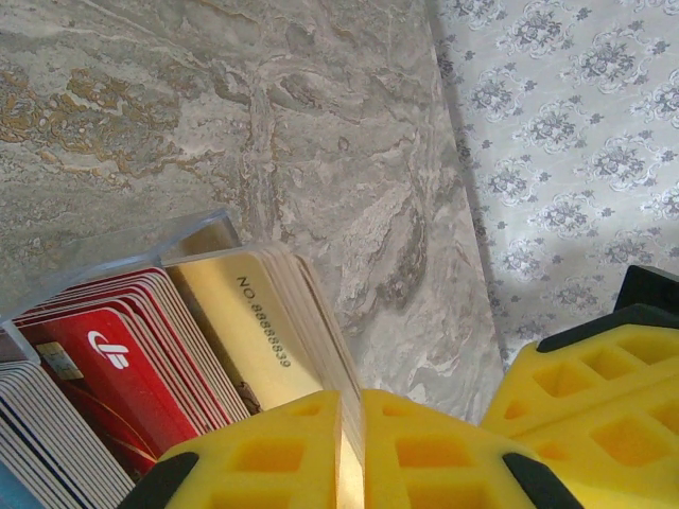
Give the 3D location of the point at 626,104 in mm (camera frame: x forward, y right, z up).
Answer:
(465, 318, 170)

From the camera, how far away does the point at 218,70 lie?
0.749ft

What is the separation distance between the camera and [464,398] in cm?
47.4

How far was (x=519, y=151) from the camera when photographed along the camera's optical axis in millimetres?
546

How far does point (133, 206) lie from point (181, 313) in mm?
114

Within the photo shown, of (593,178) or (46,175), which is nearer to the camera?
(46,175)

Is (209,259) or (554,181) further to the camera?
(554,181)

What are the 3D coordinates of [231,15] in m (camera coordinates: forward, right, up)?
(0.239, -0.065, 0.139)

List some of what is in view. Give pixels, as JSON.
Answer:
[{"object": "tan card", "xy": [349, 408]}, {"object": "clear tray", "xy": [159, 239]}]

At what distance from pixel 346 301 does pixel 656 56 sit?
430 millimetres

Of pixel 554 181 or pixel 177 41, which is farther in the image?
pixel 554 181

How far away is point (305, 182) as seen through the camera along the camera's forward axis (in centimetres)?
28.0

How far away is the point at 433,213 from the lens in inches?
17.36

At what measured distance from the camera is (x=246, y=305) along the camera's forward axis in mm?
94

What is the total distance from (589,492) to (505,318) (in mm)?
607

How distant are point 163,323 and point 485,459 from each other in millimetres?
69

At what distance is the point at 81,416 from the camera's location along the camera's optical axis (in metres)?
0.098

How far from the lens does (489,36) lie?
0.518 meters
